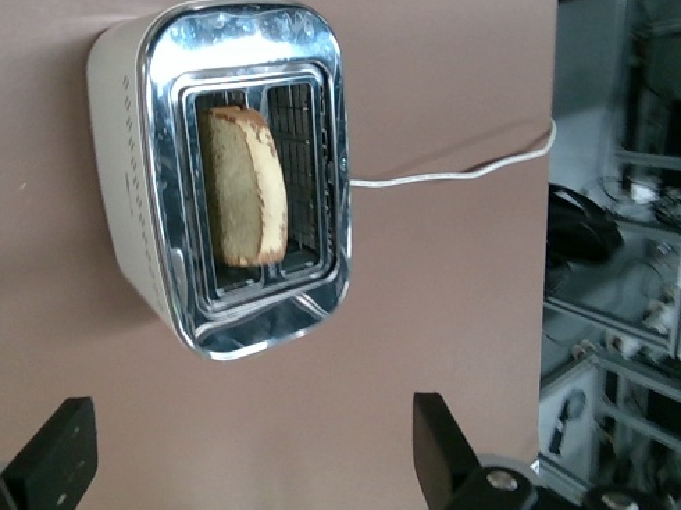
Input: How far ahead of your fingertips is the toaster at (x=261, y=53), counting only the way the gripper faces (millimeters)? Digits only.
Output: 205
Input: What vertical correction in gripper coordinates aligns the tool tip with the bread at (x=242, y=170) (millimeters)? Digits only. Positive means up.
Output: 63
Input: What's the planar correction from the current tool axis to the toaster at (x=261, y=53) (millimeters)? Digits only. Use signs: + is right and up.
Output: -6, 138
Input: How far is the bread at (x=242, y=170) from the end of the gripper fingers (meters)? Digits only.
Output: 0.196
